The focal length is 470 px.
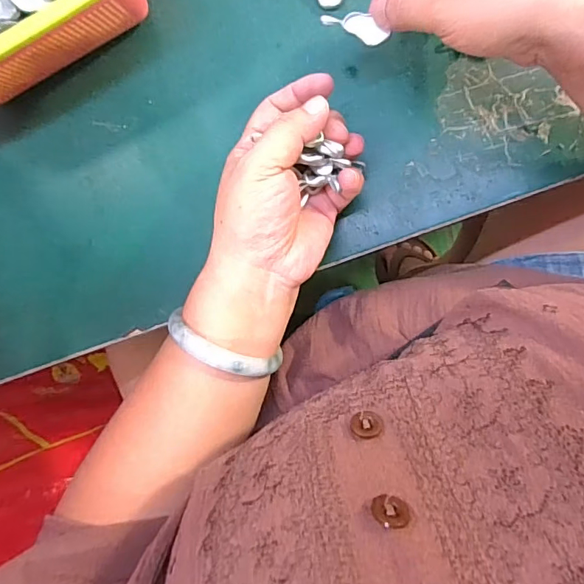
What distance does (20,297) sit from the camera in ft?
1.17

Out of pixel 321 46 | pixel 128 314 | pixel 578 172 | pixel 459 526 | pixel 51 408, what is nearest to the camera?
pixel 459 526

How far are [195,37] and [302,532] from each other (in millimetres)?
319

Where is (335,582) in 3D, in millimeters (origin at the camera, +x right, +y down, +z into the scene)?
(13, 85, 150)

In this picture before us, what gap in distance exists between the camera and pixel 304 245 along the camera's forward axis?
25.7 centimetres

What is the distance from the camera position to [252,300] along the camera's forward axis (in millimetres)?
253

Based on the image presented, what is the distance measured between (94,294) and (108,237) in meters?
0.04

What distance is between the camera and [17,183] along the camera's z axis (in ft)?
1.17

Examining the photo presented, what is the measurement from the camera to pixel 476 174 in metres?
0.29

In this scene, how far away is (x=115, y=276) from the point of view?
1.122ft

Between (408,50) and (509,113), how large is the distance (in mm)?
80

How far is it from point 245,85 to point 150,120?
0.244 ft

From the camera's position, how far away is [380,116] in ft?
0.99

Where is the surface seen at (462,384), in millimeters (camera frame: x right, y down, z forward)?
(68, 35, 185)

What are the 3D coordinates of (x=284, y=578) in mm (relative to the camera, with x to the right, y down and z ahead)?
(-2, 87, 158)

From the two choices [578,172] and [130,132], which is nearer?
[578,172]

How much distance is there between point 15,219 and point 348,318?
257 millimetres

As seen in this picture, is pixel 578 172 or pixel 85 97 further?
pixel 85 97

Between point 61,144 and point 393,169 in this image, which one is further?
point 61,144

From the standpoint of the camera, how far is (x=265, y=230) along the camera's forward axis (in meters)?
0.24

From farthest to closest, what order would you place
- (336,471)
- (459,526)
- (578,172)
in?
(578,172)
(336,471)
(459,526)

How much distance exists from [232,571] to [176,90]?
0.29 meters

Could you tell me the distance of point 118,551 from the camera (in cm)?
24.6
